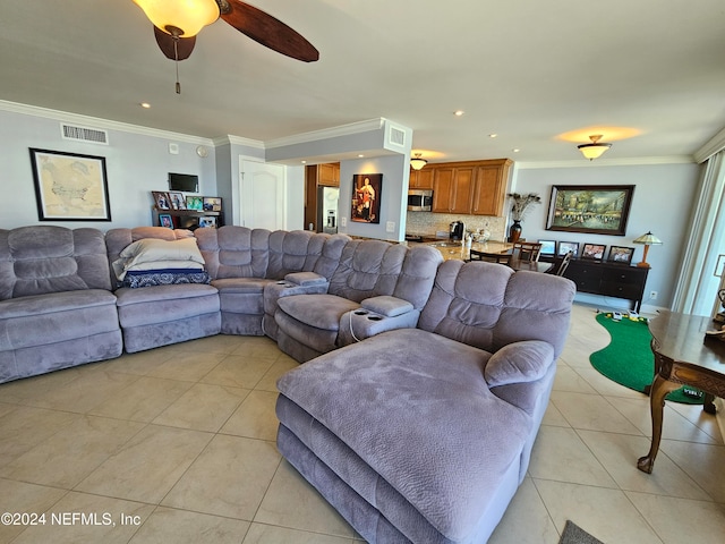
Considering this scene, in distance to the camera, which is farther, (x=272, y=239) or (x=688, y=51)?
(x=272, y=239)

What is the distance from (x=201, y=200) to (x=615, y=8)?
5.23 meters

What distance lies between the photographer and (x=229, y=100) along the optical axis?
3.14 metres

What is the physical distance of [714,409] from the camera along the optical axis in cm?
225

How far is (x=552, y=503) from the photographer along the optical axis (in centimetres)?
150

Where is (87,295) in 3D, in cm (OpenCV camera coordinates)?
(-222, 19, 255)

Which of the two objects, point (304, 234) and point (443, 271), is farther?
point (304, 234)

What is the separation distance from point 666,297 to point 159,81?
24.1ft

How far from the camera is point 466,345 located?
2033 millimetres

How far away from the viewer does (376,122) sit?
3.56 metres

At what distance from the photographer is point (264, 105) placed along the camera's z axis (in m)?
3.26

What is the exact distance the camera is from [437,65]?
2.19 metres

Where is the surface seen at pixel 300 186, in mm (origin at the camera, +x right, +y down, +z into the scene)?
(-1176, -1629, 6012)

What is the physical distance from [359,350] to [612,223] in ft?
18.7

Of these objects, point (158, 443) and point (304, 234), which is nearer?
point (158, 443)

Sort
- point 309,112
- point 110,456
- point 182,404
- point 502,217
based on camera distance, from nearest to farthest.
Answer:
point 110,456 < point 182,404 < point 309,112 < point 502,217

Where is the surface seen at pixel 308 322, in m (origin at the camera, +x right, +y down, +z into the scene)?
(-0.42, 0.40, 2.48)

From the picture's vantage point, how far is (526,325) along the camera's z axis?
1.92 meters

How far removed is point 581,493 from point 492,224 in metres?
5.35

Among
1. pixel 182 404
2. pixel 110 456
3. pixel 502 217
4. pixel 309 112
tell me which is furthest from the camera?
pixel 502 217

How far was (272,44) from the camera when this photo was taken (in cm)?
156

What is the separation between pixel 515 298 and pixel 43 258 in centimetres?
380

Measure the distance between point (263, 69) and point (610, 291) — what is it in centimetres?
583
